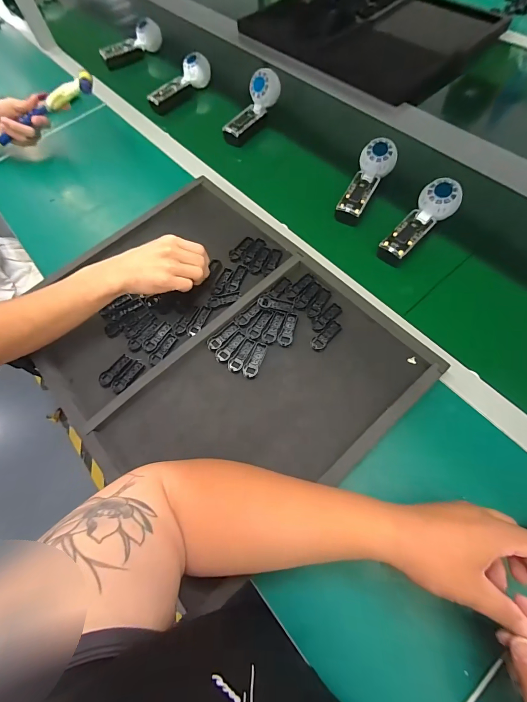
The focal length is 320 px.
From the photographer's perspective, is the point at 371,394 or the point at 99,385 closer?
the point at 371,394

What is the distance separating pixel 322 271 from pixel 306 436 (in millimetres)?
262

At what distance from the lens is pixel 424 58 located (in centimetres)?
73.1

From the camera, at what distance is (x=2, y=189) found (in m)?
0.691

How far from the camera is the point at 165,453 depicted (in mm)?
428

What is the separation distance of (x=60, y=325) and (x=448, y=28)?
1106 mm

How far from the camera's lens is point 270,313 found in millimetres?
489

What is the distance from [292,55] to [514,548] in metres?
1.102

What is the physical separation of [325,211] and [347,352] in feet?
0.980

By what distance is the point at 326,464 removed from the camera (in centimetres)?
39.2

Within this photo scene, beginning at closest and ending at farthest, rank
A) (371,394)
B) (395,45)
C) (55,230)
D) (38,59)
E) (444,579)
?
(444,579), (371,394), (55,230), (395,45), (38,59)

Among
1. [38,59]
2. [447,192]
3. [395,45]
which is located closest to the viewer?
[447,192]

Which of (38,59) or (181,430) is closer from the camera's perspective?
(181,430)

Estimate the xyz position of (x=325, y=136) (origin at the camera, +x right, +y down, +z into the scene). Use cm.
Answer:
(15.5, -53.9, 79.7)

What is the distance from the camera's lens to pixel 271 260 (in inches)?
20.95

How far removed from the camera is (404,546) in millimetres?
284

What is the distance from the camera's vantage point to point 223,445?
0.423 m

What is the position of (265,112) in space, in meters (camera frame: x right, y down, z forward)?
(0.004, -0.525, 0.698)

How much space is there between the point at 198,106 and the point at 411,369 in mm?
833

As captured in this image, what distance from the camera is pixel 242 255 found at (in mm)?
541

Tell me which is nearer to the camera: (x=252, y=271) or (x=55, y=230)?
(x=252, y=271)

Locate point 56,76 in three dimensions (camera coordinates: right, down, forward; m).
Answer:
(-0.661, -0.877, 1.013)

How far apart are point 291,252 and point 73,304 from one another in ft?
1.101
